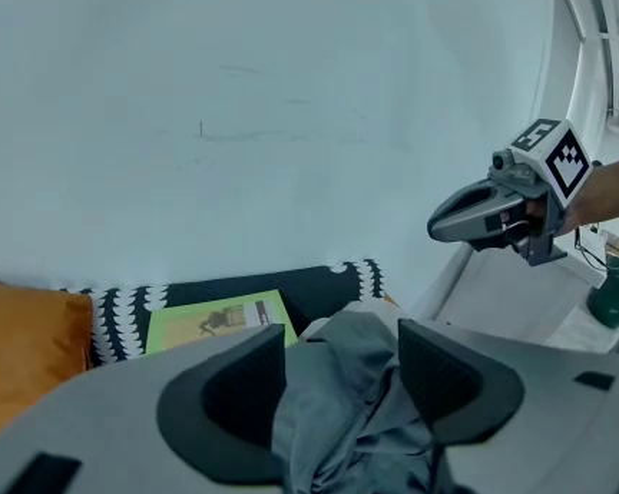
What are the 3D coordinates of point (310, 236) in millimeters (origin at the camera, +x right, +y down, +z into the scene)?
(1, -22, 476)

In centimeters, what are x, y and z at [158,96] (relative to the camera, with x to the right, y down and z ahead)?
(-23.6, -21.4, 24.6)

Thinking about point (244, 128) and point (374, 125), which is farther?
point (374, 125)

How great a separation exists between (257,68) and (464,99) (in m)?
0.52

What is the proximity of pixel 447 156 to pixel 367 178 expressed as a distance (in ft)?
0.88

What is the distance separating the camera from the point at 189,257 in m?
0.41

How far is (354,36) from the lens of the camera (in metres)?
0.26

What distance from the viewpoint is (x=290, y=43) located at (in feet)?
0.83

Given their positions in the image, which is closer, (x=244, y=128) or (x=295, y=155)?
(x=244, y=128)

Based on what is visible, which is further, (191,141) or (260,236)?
(260,236)

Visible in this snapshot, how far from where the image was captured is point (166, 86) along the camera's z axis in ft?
0.79

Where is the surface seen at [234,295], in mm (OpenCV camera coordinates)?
(-152, 100, 435)

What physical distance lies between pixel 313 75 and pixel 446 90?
339mm

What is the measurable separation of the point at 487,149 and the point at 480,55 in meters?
0.31

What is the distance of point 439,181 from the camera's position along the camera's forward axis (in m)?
0.52

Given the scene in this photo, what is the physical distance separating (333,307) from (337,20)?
0.57 meters

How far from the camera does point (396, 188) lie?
1.577 feet

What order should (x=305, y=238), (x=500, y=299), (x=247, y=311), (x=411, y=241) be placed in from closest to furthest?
1. (x=247, y=311)
2. (x=305, y=238)
3. (x=411, y=241)
4. (x=500, y=299)

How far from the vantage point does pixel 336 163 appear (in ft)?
1.31

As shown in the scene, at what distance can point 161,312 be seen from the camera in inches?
14.06

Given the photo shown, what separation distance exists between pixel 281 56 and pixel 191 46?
0.14 metres

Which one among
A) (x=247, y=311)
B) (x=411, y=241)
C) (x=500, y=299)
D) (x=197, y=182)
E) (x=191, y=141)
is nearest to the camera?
(x=191, y=141)

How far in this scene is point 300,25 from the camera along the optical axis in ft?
0.78
